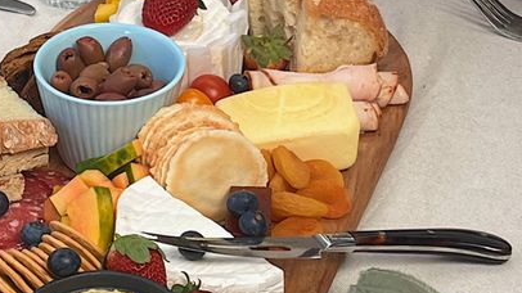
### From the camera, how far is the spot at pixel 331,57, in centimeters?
It's 142.8 cm away.

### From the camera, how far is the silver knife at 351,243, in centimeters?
It's 129.2 cm away.

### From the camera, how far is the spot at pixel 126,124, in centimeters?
It's 135.3 cm away.

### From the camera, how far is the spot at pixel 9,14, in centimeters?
It's 154.3 cm away.

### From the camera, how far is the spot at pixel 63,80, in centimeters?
It's 136.0 cm away.

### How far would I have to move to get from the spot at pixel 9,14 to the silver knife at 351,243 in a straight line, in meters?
It's about 0.365 m.

